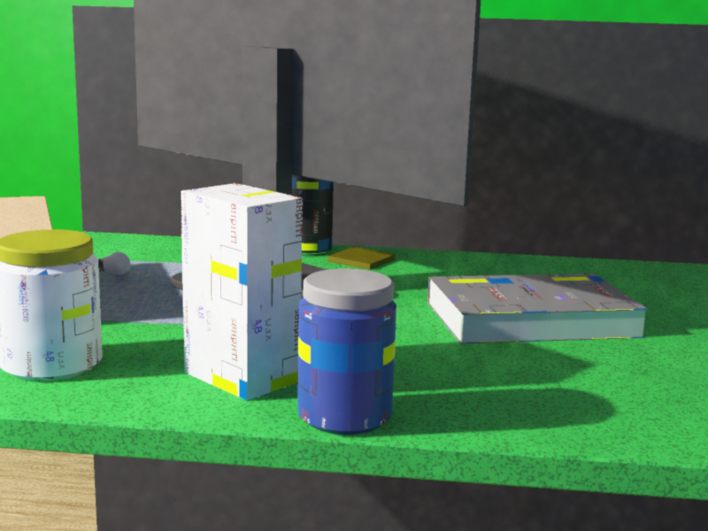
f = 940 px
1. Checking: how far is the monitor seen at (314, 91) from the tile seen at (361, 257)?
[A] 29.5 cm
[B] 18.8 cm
[A] 29.5 cm
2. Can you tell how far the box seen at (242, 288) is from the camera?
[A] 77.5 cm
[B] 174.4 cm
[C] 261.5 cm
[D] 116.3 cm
[A] 77.5 cm
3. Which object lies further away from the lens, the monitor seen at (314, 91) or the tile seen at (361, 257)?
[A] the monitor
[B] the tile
[B] the tile
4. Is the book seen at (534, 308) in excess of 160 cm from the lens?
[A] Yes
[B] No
[B] No
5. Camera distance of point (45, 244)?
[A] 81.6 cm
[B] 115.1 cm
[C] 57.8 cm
[A] 81.6 cm
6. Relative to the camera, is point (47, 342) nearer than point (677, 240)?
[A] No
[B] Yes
[B] Yes
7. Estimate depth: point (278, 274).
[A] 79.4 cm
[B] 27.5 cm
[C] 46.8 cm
[A] 79.4 cm
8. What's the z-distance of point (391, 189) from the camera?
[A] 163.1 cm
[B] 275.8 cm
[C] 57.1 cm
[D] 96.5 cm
[D] 96.5 cm
